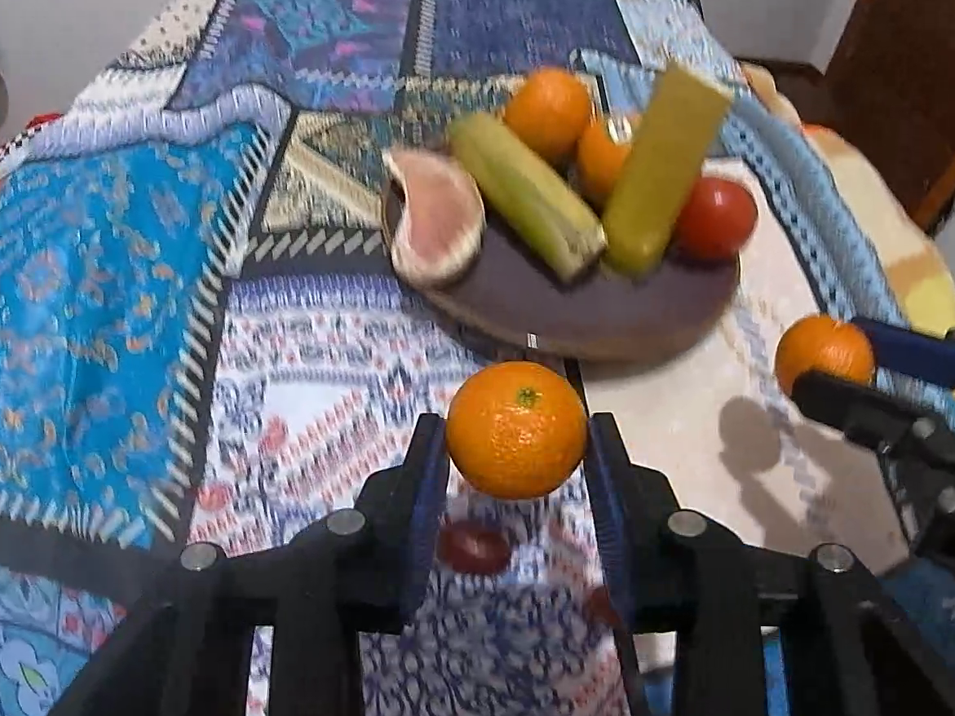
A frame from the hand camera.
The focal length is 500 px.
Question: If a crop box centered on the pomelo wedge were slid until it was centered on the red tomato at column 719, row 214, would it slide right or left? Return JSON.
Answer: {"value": "right"}

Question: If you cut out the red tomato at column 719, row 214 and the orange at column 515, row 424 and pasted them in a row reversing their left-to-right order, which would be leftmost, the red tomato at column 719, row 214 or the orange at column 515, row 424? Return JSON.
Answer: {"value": "the red tomato"}

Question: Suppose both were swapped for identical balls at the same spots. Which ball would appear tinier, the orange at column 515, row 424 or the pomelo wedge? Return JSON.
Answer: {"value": "the pomelo wedge"}

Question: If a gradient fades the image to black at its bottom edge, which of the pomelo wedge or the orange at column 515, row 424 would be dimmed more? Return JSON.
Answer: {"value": "the orange"}

